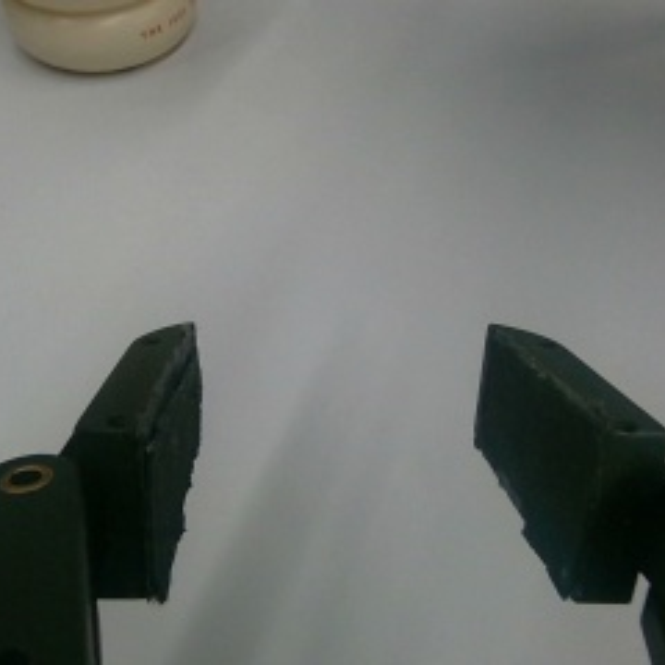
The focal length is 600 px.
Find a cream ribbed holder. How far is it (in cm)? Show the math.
Location: (101, 29)
Endpoints: (12, 37), (187, 37)
Span in the image = 187 - 12 = 175 px
Physical span ~ 8.8 cm
Distance = focal length * physical span / span in the image = 600 * 8.8 / 175 = 30.2 cm
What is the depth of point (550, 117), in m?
0.296
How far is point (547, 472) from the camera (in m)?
0.081
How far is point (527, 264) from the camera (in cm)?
24.5
